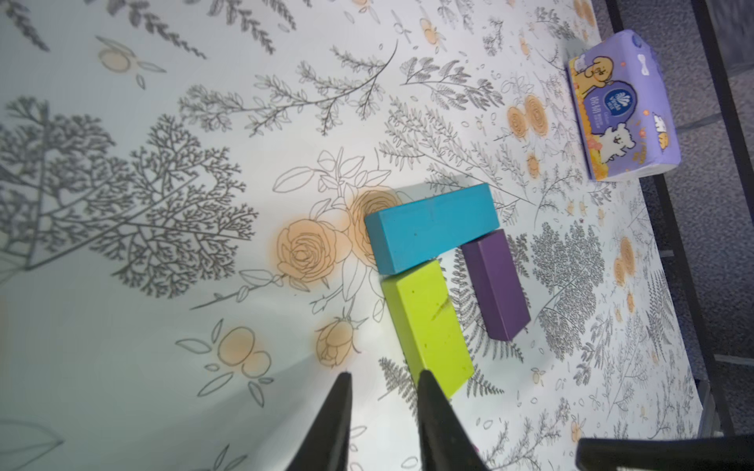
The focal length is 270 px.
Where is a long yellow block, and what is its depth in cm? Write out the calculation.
Pixel: (422, 313)
Edge pixels: (408, 270), (450, 396)
Span in the image = sqrt((450 - 408)^2 + (396 - 270)^2) = 133 px
True span ≈ 6.1 cm
Depth = focal length * true span / span in the image = 270 * 6.1 / 133 = 12.4 cm
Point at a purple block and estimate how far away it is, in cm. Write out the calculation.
Pixel: (488, 256)
Edge pixels: (481, 237), (513, 337)
Span in the image = sqrt((513 - 481)^2 + (337 - 237)^2) = 105 px
True span ≈ 6.0 cm
Depth = focal length * true span / span in the image = 270 * 6.0 / 105 = 15.4 cm
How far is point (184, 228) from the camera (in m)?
0.094
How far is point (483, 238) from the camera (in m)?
0.162
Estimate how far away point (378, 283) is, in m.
0.134
